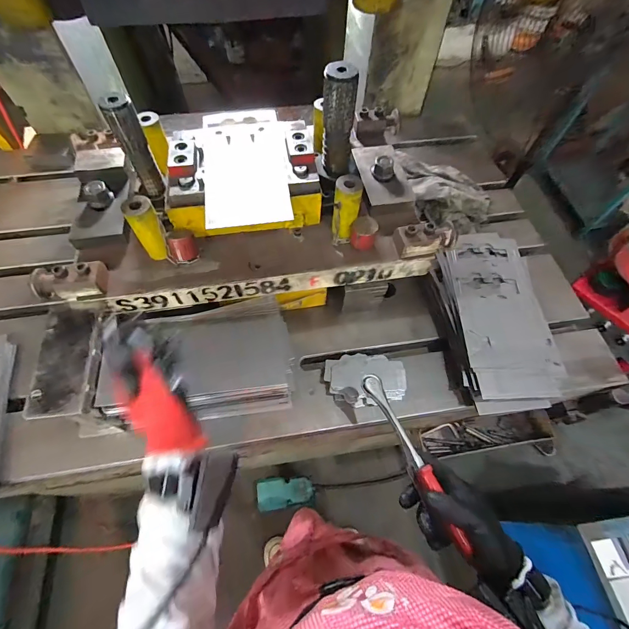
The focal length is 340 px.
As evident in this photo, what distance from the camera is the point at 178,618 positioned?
299 mm

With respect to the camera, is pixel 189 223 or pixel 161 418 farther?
pixel 189 223

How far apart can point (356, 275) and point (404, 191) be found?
6.84 inches

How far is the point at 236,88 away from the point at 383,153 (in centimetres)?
204.2

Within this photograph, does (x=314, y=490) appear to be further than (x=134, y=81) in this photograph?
No

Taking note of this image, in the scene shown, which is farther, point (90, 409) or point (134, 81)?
point (134, 81)

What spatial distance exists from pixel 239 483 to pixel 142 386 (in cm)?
108.5

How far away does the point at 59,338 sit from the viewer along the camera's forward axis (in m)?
0.476

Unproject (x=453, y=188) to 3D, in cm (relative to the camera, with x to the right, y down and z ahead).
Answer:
(30.0, -27.3, 73.6)

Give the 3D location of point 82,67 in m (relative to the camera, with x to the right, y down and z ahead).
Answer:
(-0.537, -0.570, 0.785)

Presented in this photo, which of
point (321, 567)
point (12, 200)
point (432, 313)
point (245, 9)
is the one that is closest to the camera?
point (245, 9)

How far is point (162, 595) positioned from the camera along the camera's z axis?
0.305 metres

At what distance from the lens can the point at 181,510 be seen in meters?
0.329

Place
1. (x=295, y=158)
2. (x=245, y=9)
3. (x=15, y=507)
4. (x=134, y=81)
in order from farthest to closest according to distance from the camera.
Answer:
1. (x=134, y=81)
2. (x=15, y=507)
3. (x=295, y=158)
4. (x=245, y=9)

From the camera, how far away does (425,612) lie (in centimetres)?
24.2

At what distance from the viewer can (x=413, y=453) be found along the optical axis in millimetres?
410

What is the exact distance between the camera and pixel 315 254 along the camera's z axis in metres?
0.543

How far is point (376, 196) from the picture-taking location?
1.920 feet

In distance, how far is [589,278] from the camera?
3.230ft

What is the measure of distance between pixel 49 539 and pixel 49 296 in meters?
1.221

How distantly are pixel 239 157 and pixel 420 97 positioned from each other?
26.17 inches

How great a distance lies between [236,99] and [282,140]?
206.4cm

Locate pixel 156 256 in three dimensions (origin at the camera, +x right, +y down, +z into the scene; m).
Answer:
(-0.244, -0.089, 0.524)
